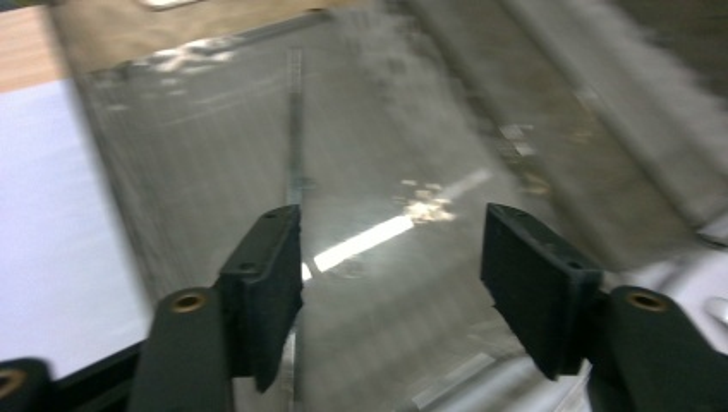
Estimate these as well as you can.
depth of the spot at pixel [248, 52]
25.2 cm
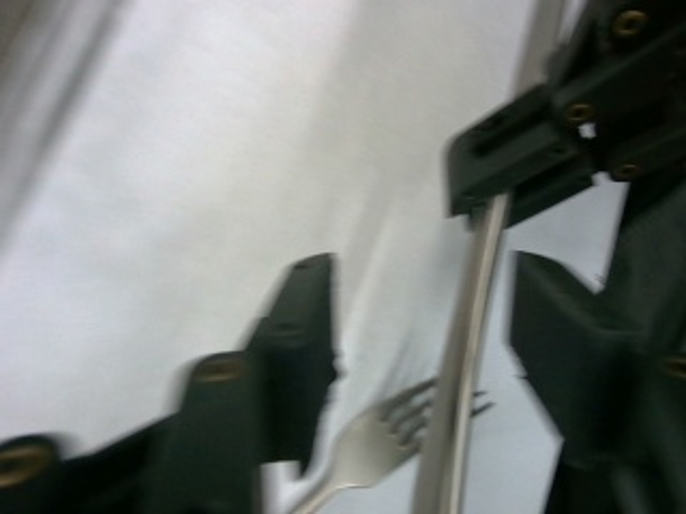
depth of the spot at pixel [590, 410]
6.9 cm
